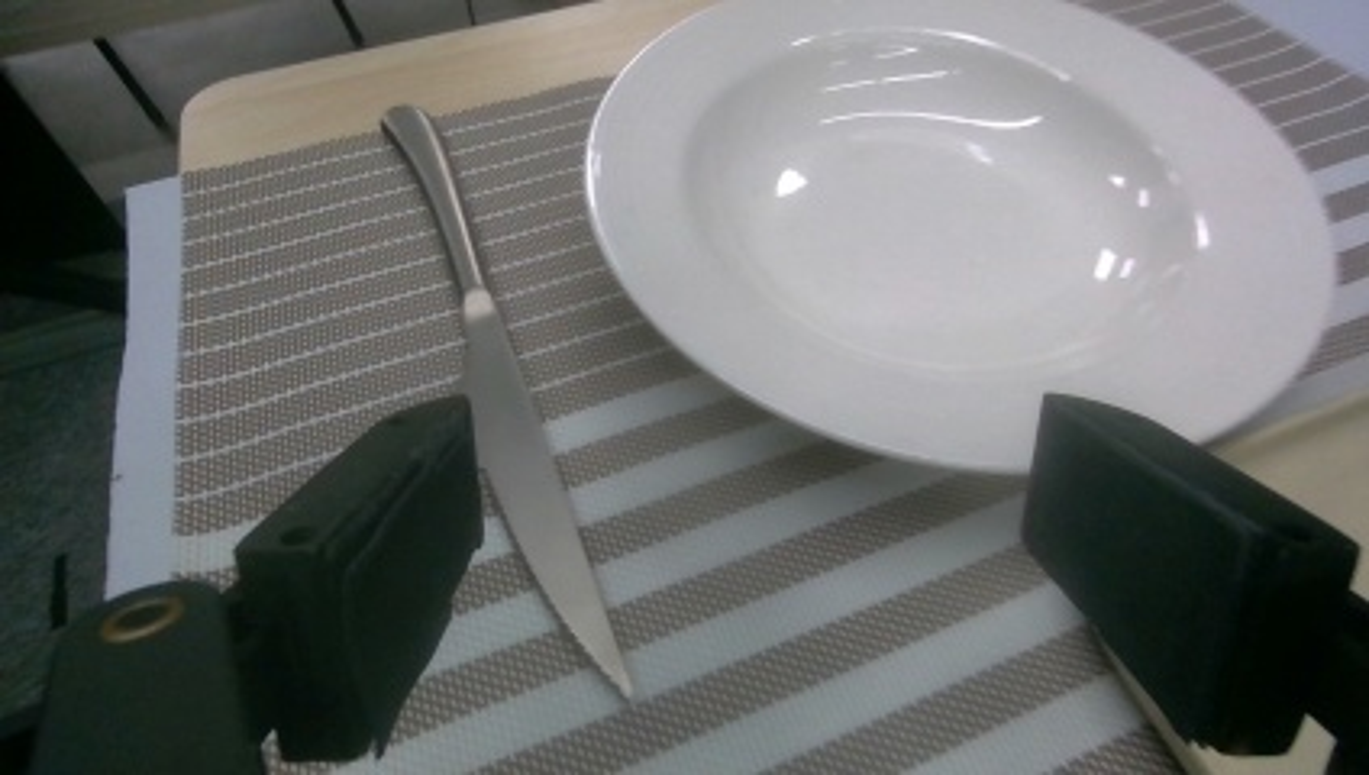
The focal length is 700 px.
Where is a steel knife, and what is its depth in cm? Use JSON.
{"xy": [511, 405], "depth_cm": 19.8}
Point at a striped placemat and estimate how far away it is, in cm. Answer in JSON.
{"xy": [776, 599], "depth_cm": 16.5}
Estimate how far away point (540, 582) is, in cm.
16.4
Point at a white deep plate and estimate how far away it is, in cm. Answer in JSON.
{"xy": [954, 211], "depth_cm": 23.4}
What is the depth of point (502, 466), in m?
0.185
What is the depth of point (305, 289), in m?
0.226
